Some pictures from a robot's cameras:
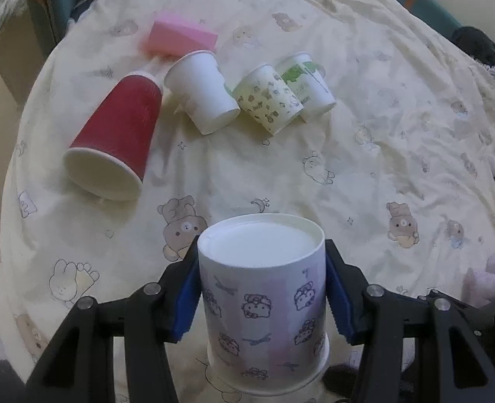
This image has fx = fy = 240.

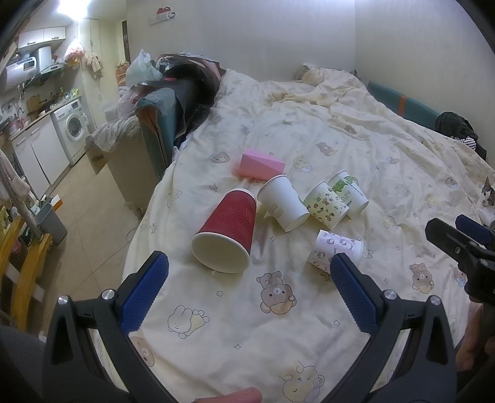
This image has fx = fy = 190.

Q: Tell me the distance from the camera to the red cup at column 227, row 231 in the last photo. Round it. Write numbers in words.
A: twenty-four centimetres
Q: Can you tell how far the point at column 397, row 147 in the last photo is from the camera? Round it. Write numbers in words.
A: fifty-seven centimetres
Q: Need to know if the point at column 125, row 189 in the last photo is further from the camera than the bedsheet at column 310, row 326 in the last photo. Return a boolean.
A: true
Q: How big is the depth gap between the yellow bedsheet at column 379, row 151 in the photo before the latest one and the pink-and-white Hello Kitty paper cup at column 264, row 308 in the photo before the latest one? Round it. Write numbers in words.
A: twenty-six centimetres
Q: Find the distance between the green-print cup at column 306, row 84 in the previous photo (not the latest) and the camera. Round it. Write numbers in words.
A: twenty-eight centimetres
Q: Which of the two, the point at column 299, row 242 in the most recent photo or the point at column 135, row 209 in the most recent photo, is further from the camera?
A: the point at column 135, row 209 in the most recent photo
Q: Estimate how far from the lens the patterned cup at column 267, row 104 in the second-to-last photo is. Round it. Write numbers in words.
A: twenty-six centimetres
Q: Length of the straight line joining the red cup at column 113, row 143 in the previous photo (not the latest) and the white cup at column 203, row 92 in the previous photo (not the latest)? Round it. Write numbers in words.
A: eleven centimetres
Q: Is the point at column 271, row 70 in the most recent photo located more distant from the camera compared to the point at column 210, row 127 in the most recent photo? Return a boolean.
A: true
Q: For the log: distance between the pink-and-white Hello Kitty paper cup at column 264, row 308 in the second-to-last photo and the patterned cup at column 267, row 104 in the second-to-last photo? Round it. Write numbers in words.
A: twenty-three centimetres
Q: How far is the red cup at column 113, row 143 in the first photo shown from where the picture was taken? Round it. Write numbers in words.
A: eighteen centimetres
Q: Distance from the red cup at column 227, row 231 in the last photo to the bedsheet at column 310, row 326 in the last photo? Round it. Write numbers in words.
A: seventeen centimetres
